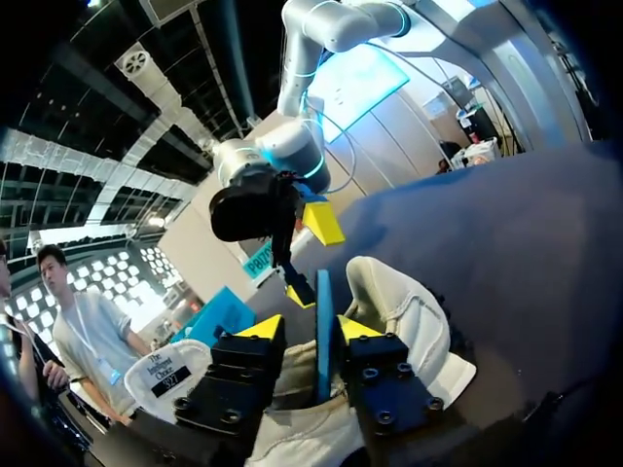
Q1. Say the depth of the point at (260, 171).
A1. 29.7 cm

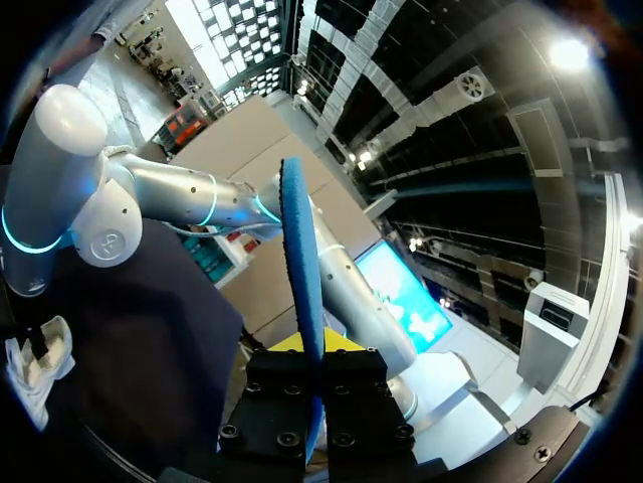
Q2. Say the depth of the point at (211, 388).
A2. 48.5 cm

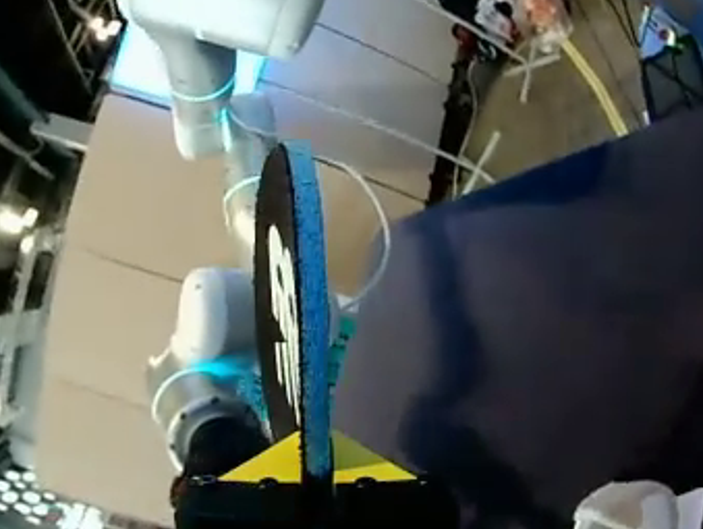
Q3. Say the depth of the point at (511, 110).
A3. 203.8 cm

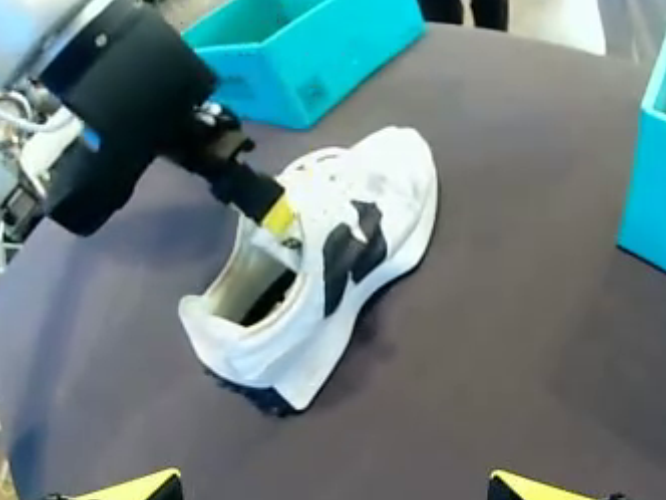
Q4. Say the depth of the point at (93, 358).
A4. 46.2 cm

